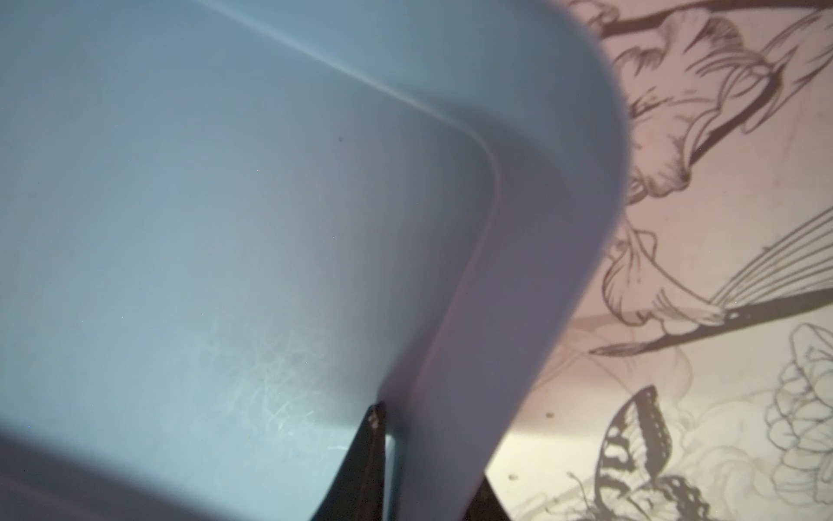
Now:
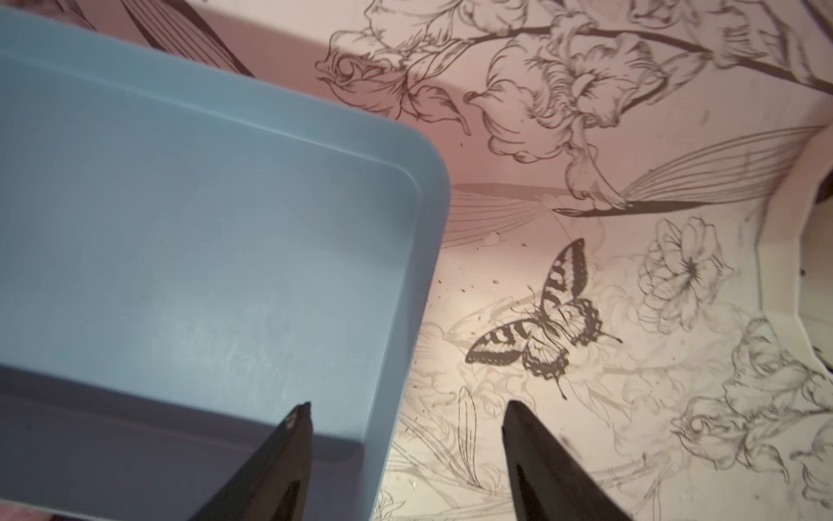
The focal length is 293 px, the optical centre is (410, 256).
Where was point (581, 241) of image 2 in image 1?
[650, 391]
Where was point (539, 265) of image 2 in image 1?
[583, 440]
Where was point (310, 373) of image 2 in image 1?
out of view
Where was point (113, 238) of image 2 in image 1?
out of view
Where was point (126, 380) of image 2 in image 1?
out of view
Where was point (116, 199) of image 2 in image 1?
out of view
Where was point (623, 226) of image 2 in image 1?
[725, 351]
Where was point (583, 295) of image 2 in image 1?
[668, 470]
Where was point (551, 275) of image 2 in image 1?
[605, 451]
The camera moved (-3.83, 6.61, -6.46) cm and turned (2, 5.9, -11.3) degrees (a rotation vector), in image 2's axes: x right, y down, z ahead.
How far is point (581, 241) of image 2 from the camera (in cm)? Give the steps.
Match in image 1: (650, 391)
Lens distortion: small, but non-square pixels can throw off triangulation
Depth ≈ 16.6 cm
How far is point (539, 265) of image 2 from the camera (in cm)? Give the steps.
Match in image 1: (583, 440)
Lens distortion: small, but non-square pixels can throw off triangulation
Depth ≈ 16.6 cm
